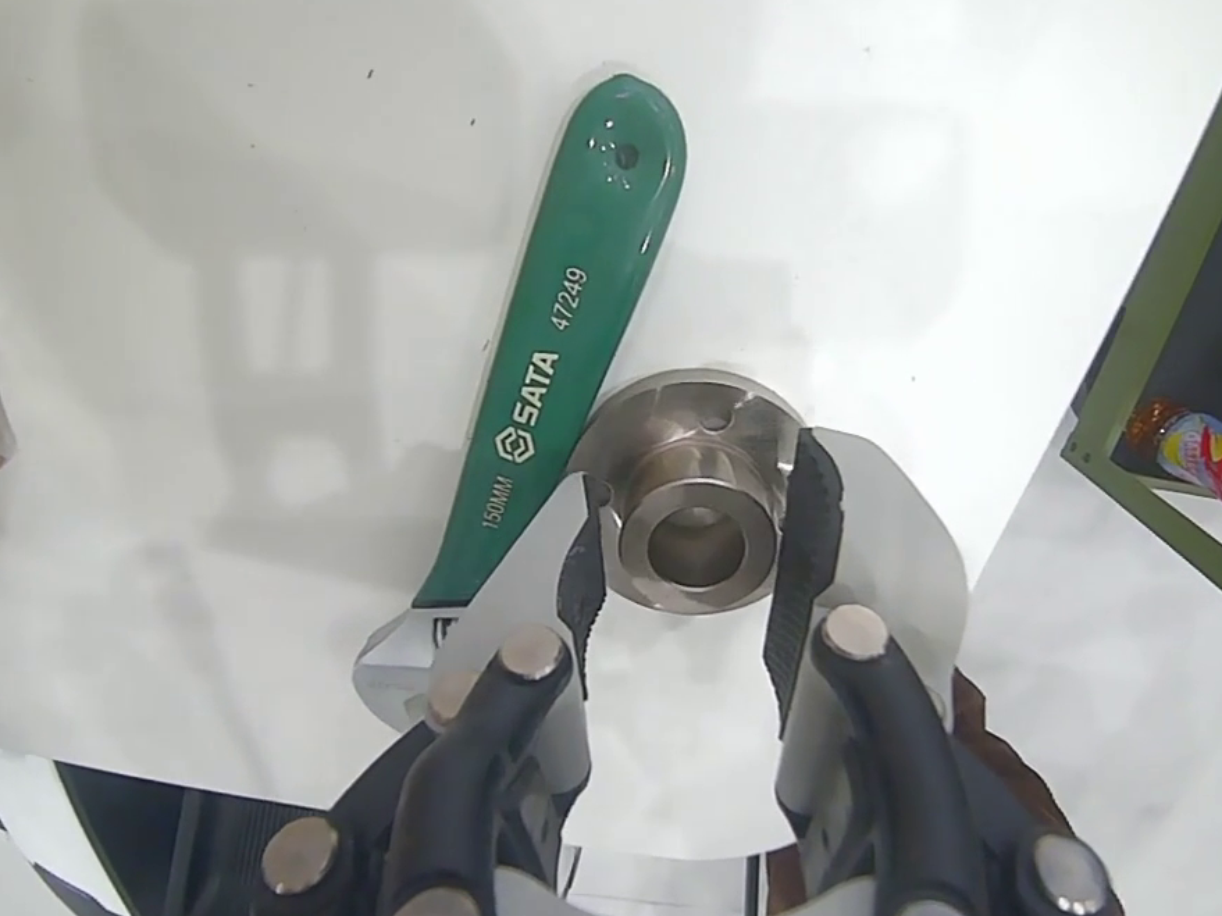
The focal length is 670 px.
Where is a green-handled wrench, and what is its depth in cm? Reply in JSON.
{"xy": [611, 192], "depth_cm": 11.3}
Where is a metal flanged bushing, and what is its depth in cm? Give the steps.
Location: (691, 452)
Edges: (657, 608), (698, 370)
Size in pixels = sqrt((698 - 657)^2 + (608 - 370)^2) = 242 px
Actual size: about 4.7 cm
Distance from the camera = focal length * actual size / size in pixels = 670 * 4.7 / 242 = 13.0 cm
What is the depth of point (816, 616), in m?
0.09
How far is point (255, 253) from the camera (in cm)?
12.2
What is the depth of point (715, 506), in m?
0.12
